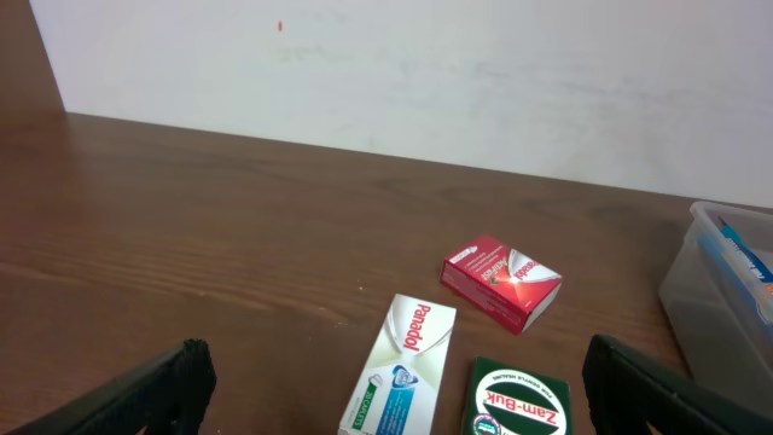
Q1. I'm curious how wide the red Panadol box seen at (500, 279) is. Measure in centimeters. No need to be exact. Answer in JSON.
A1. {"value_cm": 9}

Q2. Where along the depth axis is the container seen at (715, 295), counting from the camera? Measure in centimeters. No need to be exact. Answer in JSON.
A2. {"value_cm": 30}

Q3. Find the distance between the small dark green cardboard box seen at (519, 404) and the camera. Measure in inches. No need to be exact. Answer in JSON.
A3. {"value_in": 10}

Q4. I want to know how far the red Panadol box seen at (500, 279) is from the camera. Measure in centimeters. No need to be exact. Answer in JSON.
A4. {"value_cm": 34}

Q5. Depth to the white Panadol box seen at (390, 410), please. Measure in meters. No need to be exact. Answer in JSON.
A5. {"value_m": 0.23}

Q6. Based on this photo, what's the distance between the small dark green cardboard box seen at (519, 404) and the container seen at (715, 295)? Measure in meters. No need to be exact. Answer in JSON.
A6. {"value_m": 0.19}

